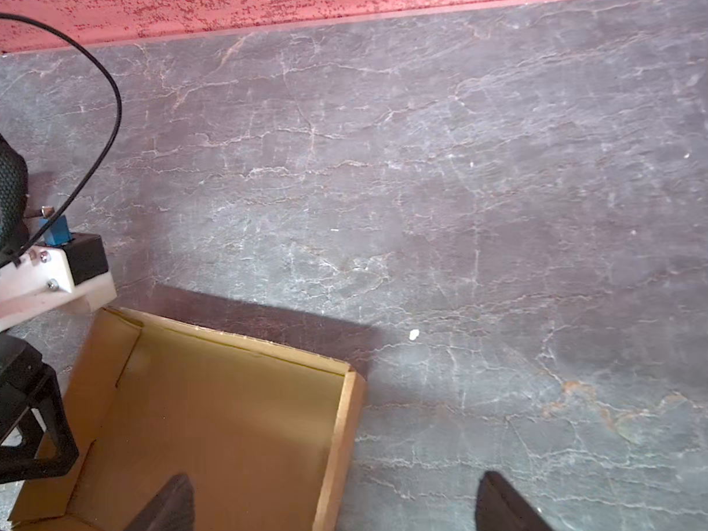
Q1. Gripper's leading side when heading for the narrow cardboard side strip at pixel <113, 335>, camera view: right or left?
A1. left

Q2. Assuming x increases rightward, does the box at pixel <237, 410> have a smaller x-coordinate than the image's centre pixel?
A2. yes

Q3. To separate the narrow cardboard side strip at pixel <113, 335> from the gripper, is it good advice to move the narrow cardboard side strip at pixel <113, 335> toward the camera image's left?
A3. yes

